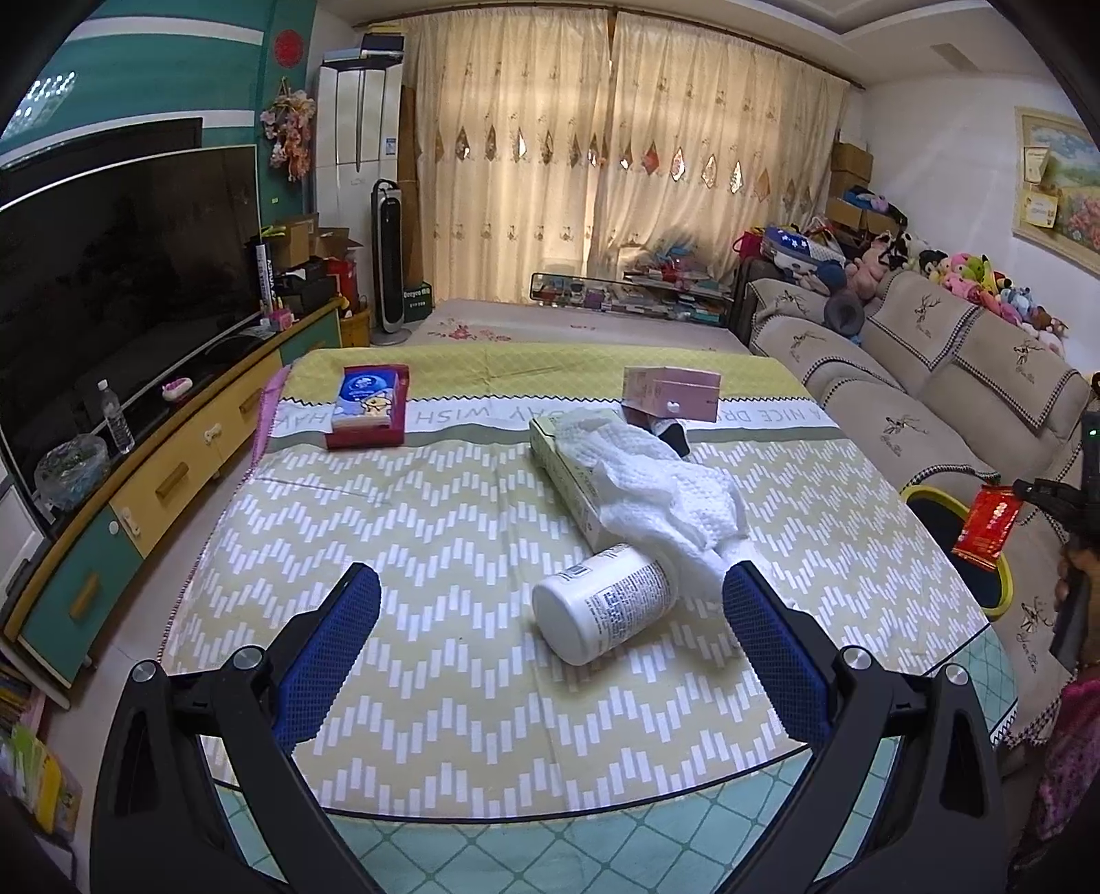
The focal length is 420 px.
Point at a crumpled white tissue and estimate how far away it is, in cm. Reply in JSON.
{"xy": [661, 482], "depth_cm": 21.2}
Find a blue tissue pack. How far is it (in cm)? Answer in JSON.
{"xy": [370, 406], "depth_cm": 32.1}
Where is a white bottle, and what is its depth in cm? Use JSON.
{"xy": [602, 609], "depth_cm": 17.7}
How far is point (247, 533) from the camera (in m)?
0.229
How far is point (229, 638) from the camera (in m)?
0.171
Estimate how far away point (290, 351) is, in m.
1.526
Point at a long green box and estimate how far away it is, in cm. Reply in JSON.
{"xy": [571, 475], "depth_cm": 27.1}
